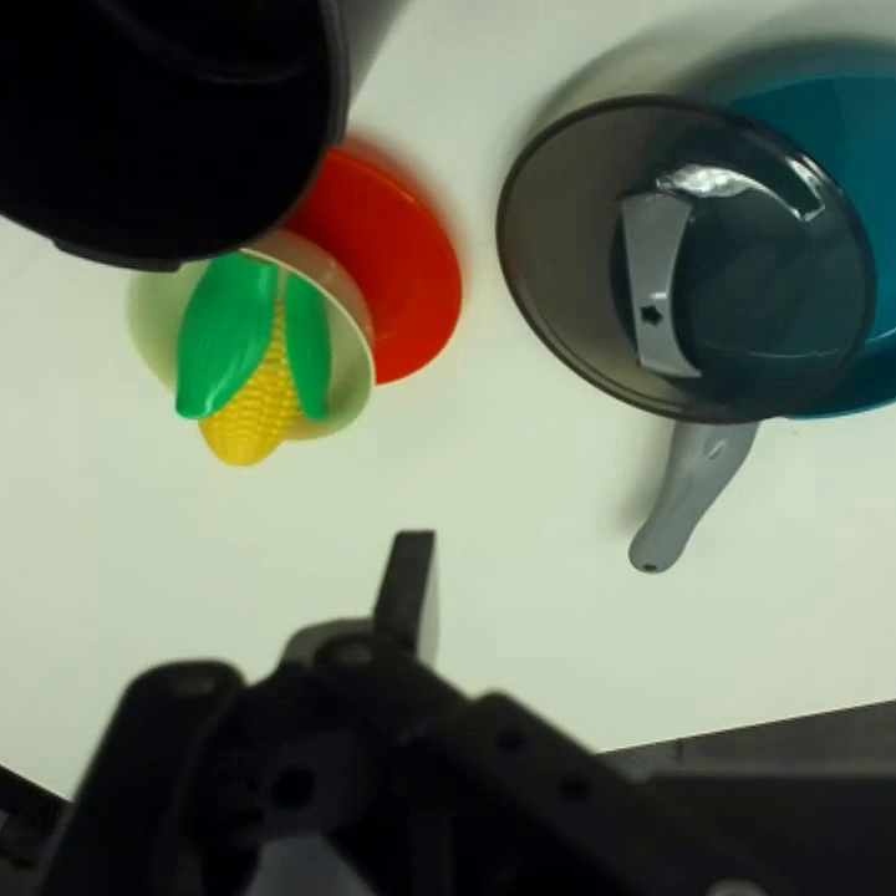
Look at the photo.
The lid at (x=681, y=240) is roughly 12 cm across.
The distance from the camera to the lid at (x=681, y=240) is 26 cm.
